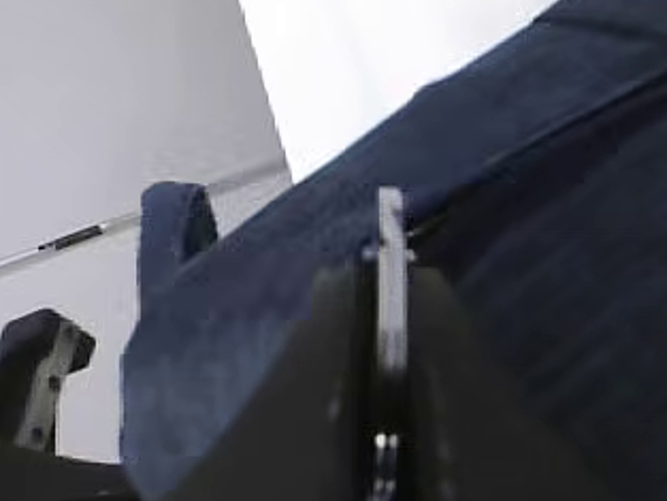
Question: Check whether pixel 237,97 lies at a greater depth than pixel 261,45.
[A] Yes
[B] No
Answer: A

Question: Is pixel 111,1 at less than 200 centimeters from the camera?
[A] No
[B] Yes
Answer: B

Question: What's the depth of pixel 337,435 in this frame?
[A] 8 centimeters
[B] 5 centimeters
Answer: A

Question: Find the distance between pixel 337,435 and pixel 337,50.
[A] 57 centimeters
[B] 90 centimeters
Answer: A

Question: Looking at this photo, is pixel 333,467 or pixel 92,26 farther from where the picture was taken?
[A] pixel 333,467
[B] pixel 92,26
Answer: B

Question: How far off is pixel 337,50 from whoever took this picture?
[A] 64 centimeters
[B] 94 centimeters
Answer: A

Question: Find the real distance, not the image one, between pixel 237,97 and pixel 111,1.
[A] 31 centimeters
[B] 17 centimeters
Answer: B

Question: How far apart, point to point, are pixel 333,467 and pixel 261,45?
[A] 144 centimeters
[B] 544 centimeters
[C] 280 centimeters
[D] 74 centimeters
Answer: D

